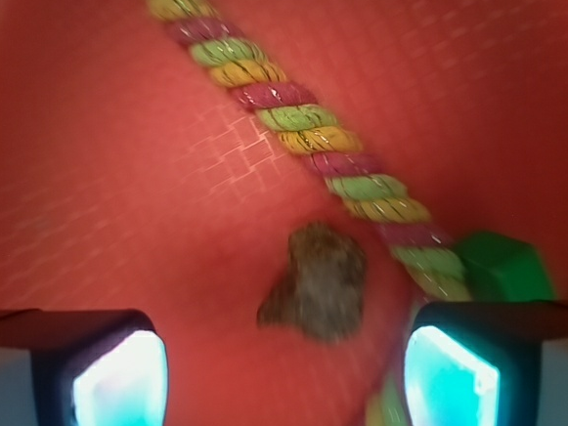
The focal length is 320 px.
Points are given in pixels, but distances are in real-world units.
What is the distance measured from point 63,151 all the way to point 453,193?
142mm

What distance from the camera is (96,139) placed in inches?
4.47

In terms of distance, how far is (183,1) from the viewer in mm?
100

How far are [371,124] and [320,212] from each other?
1.36 inches

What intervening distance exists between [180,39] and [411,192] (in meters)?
0.09

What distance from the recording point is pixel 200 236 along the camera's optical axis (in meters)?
0.12

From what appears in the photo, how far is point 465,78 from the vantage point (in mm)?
106

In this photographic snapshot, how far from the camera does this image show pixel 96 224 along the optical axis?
117 mm

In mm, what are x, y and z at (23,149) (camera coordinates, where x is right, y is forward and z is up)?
(-100, 115, 25)

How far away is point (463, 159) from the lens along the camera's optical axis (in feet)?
0.36

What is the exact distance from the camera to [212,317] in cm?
11.9

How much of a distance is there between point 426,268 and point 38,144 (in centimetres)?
14.6

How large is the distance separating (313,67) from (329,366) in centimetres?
10.8

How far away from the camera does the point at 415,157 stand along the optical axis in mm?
110

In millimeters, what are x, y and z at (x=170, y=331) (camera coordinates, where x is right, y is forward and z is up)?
(-43, 121, -46)

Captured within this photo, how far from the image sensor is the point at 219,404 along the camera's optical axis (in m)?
0.12

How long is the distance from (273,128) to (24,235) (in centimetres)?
10.6

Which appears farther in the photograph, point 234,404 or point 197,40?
point 234,404

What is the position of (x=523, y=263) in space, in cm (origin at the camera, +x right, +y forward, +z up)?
(6.9, 9.0, -1.4)
